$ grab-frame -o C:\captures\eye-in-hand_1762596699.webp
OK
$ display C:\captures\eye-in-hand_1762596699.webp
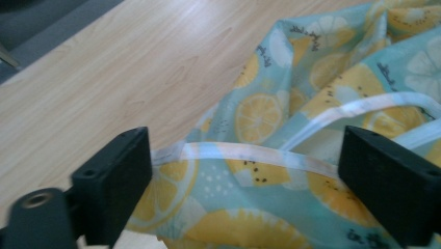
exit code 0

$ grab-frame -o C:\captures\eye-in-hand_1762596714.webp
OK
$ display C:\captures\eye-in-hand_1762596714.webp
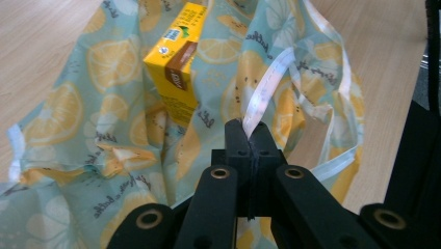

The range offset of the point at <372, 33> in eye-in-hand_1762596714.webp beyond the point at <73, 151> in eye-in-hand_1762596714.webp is 0.10 meters.
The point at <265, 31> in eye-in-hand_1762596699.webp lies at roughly 0.33 meters from the camera.
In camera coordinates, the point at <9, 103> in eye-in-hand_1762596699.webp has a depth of 0.32 meters.
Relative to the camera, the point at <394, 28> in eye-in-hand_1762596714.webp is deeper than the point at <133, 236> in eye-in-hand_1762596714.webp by 0.24 meters.
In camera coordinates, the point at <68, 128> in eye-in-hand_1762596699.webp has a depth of 0.29 meters.
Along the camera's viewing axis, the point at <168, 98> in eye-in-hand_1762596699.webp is 0.30 meters out.
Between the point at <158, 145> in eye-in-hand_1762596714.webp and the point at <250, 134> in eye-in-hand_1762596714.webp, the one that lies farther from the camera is the point at <158, 145> in eye-in-hand_1762596714.webp.
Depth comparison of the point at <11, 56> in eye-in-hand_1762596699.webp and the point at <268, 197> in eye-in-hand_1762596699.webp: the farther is the point at <11, 56> in eye-in-hand_1762596699.webp.
